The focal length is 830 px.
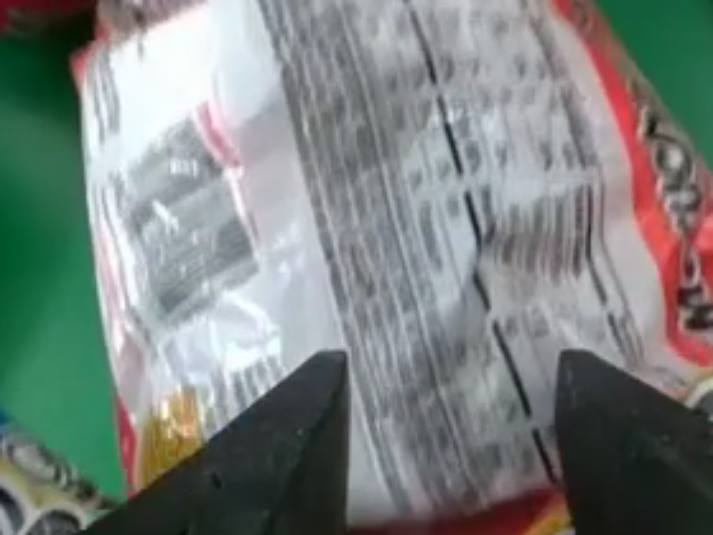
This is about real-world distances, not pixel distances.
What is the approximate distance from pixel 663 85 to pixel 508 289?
7.5 cm

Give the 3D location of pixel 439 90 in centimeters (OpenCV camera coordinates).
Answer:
(1.3, -2.7, 12.3)

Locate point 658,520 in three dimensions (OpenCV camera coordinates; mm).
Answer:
(28, 23, 75)

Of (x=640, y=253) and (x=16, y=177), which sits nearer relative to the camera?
(x=640, y=253)

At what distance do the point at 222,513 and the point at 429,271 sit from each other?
5.7cm

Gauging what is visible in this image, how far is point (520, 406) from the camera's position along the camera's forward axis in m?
0.11

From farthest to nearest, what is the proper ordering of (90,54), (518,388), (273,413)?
(90,54) > (518,388) > (273,413)

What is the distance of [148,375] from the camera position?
131 millimetres

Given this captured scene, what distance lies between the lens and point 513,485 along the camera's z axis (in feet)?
0.36

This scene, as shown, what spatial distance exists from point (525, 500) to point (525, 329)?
23 mm

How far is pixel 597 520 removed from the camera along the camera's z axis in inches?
3.55

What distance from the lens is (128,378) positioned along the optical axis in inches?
5.27

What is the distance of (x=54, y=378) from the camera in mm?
177

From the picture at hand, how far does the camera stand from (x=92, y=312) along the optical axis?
7.19 inches

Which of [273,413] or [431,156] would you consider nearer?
[273,413]

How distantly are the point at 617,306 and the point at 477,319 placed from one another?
0.02 m

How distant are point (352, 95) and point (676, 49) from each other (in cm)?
7.9

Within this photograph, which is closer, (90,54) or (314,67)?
(314,67)

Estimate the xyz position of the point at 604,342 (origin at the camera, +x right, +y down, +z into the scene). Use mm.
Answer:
(34, 10, 113)

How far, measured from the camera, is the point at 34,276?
0.19 m

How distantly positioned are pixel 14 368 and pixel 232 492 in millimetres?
131

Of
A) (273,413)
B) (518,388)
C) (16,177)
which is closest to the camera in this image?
(273,413)

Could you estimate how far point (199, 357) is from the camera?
0.412 feet
